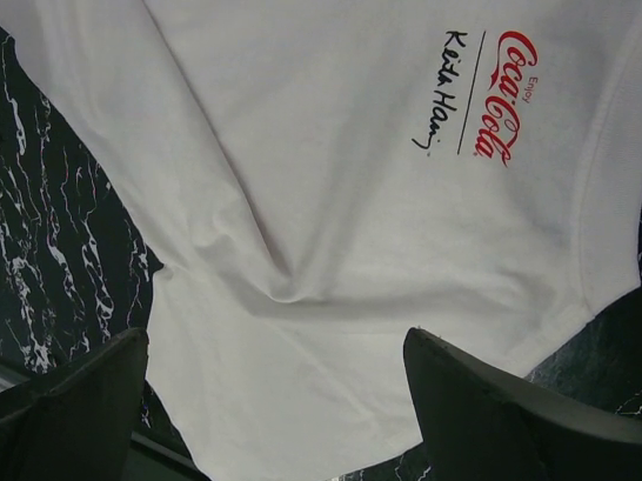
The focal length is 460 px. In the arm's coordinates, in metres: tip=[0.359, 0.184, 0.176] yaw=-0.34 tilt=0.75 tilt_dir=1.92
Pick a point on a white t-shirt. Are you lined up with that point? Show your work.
White t-shirt: pixel (347, 167)
Where the gripper would land if lowered vertically: (412, 237)
Gap right in the image: about -0.043 m
Gap up in the image: about 0.041 m
Image right, in the arm's axes = (cos(yaw), sin(yaw)) = (cos(-0.34), sin(-0.34)) = (0.943, -0.333)
Image up, in the arm's axes = (-sin(yaw), cos(yaw)) = (0.333, 0.943)
Move = gap right * image right + gap up * image up = -0.043 * (0.943, -0.333) + 0.041 * (0.333, 0.943) = (-0.027, 0.053) m
Goal = tip + move = (0.359, 0.184) + (-0.027, 0.053) = (0.332, 0.237) m
Length of the move = sqrt((-0.027)^2 + 0.053^2) = 0.059 m
Lined up (within 0.02 m)? 0.059 >= 0.02, so no
